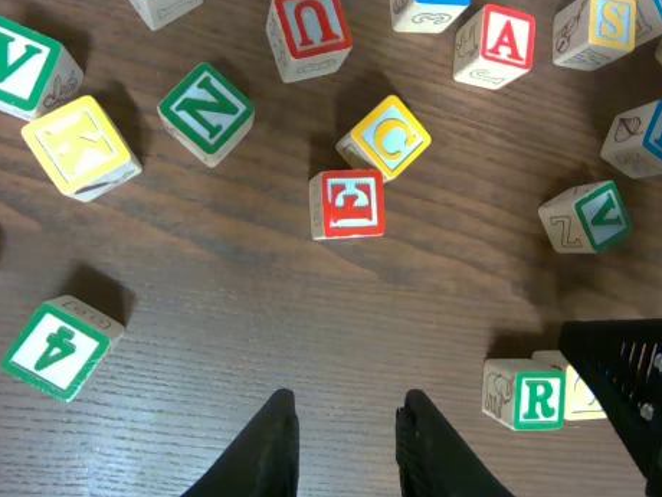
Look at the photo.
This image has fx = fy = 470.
From the look of it, the spot at column 544, row 177 is 26.9 cm from the camera.
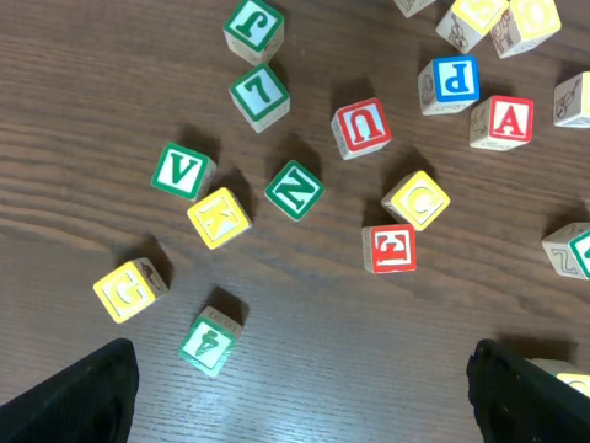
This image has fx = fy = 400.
From the look of it, the spot at column 519, row 153 is 29.3 cm from the camera.
